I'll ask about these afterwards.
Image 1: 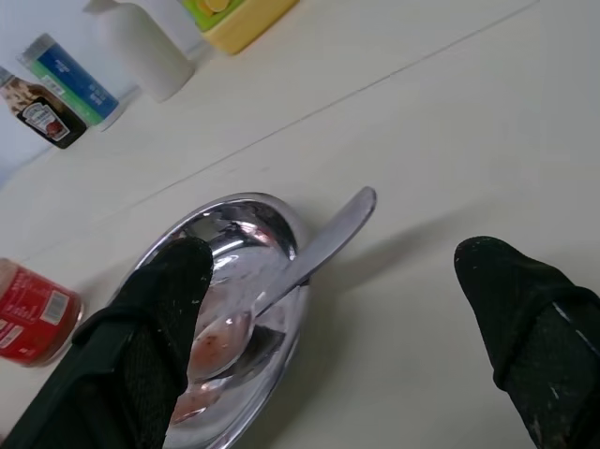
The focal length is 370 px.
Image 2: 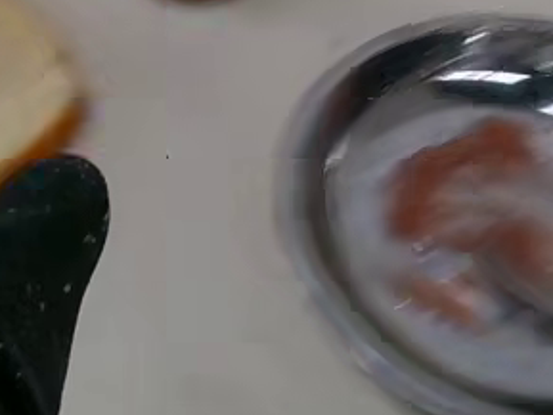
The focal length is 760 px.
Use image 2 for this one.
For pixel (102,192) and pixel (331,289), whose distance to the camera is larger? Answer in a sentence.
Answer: Comparing pixel (331,289) and pixel (102,192), the more distant object is pixel (331,289).
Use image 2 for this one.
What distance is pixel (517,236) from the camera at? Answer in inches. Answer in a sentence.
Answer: The camera is separated from pixel (517,236) by 8.8 in.
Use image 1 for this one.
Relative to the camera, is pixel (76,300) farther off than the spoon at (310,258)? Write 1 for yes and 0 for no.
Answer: 1
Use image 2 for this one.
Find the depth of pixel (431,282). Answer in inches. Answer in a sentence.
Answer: The camera's distance to pixel (431,282) comes out to 8.3 in.
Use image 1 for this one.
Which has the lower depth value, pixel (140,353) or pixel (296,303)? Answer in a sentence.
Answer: In the comparison between pixel (140,353) and pixel (296,303), the closer to the camera is pixel (140,353).
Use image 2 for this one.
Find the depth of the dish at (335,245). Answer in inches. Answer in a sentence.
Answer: The photo places the dish at (335,245) at a depth of 8.5 in.
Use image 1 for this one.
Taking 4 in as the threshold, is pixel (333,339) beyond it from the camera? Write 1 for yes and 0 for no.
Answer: 1
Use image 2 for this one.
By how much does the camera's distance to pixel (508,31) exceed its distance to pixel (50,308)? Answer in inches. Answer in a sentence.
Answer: Relative to the camera, pixel (508,31) is deeper than pixel (50,308) by 6.7 in.
